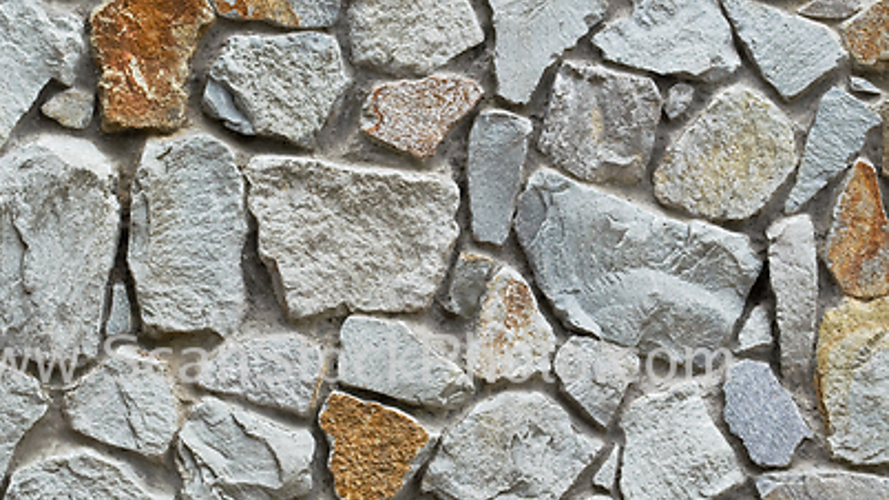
(1) In the real world, how long is the brown stone at 419,111?
Solution: I'd guess 0.5 ft.
(2) Can you estimate how long the irregular stone shape at 633,268 is?
Solution: That's around 1.1 ft.
(3) I'm wondering whether the small stone at 352,235 is less wide than 0.7 ft. Yes or no?
Solution: No
(4) How far is the brown stone at 419,111 to the small stone at 352,235?
Solution: Roughly 0.6 ft in a straight line.
